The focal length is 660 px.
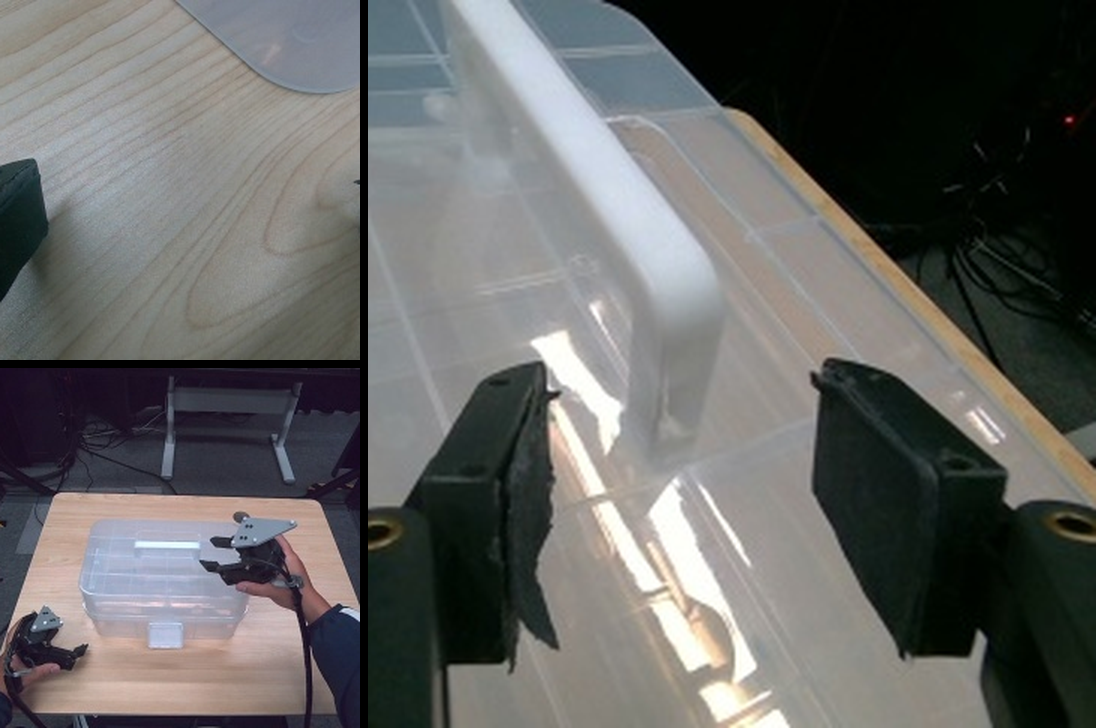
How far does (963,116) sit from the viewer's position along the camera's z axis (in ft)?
4.840

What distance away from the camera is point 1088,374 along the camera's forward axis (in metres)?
1.670

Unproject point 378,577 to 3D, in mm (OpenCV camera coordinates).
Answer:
(-32, 19, 55)

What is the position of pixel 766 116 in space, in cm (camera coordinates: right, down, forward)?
(7.3, -56.0, 151.9)

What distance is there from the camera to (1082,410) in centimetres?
157.5

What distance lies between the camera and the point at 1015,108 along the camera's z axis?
163.9cm

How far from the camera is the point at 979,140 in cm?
161.6

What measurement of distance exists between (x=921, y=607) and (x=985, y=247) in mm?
1970

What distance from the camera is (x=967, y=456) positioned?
78 mm

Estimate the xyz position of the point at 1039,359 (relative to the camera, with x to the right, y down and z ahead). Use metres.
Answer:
(0.702, -0.011, 1.652)

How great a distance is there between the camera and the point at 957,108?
1.471m

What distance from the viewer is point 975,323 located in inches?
65.80

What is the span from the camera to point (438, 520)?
0.067 metres

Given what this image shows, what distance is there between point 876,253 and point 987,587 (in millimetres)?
491
